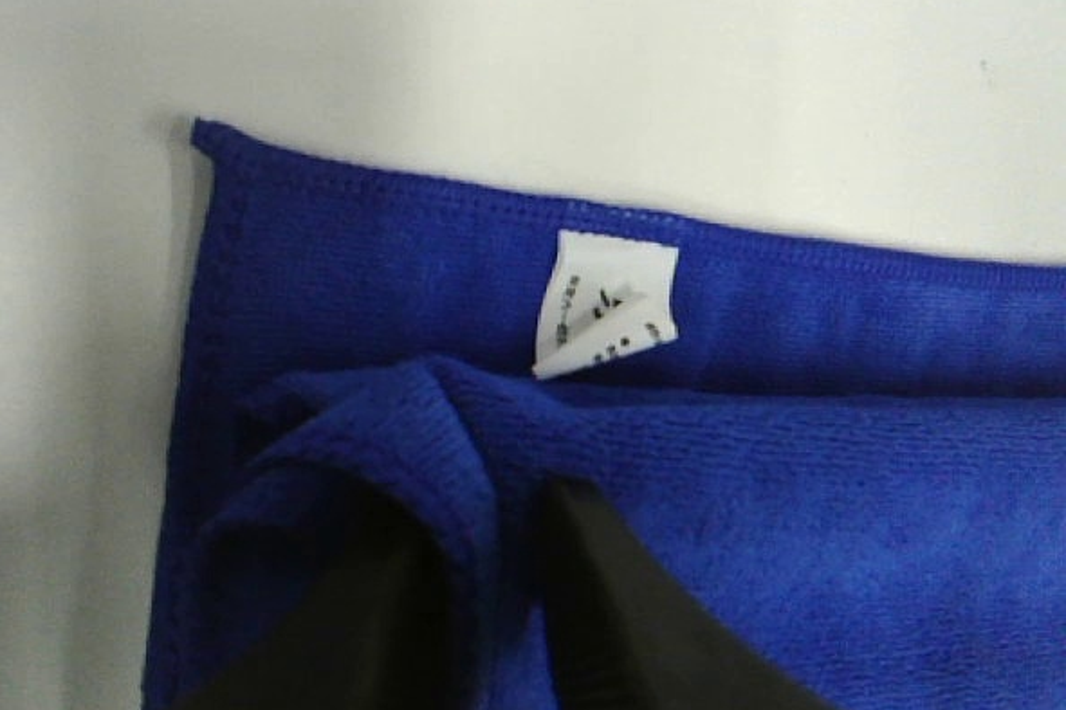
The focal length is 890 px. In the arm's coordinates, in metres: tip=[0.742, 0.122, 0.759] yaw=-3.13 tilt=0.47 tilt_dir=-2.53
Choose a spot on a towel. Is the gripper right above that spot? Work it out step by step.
Towel: pixel (850, 464)
Where the gripper would land: (484, 547)
Gap right in the picture ≈ 0.064 m
Gap up in the picture ≈ 0.006 m
Picture right, in the arm's axes = (cos(yaw), sin(yaw)) = (cos(-3.13), sin(-3.13)) = (-1.000, -0.012)
Picture up, in the arm's axes = (-sin(yaw), cos(yaw)) = (0.012, -1.000)
Move = gap right × picture right + gap up × picture up = 0.064 × (-1.000, -0.012) + 0.006 × (0.012, -1.000) = (-0.064, -0.007) m
New position = tip + move = (0.742, 0.122) + (-0.064, -0.007) = (0.678, 0.115) m
Distance to move = √((-0.064)² + (-0.007)²) = 0.064 m
Lined up (within 0.02 m)? 0.064 ≥ 0.02, so no
